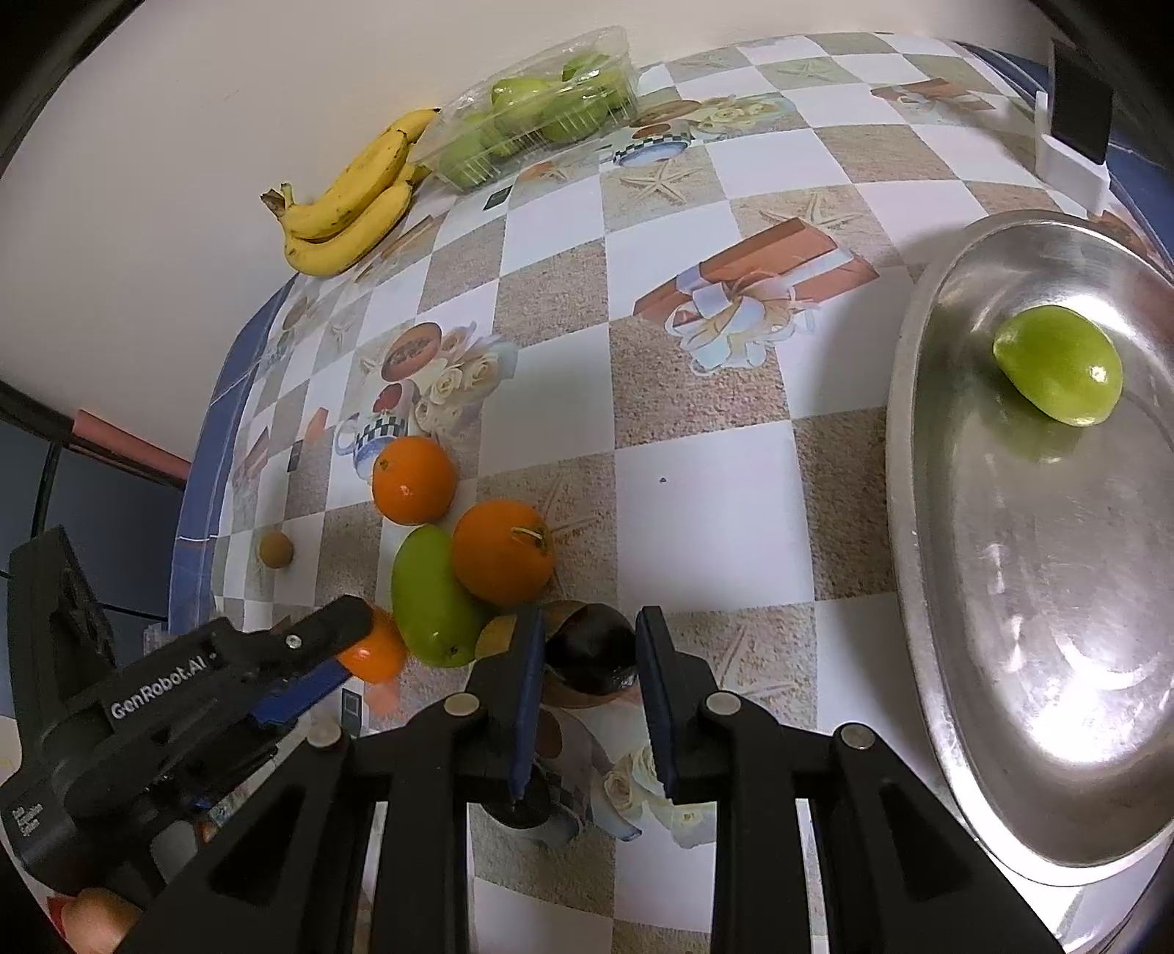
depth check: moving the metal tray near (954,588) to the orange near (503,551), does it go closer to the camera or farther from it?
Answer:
Farther.
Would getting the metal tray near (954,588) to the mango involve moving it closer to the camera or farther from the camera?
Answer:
Farther.
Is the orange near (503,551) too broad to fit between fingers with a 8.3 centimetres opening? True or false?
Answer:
False.
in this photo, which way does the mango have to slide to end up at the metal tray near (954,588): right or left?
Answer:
Right.
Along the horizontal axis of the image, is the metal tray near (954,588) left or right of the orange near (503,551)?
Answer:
Right.
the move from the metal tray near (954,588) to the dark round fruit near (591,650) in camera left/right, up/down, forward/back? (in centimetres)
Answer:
Left 10.6 centimetres, down 1.5 centimetres, forward 2.1 centimetres.
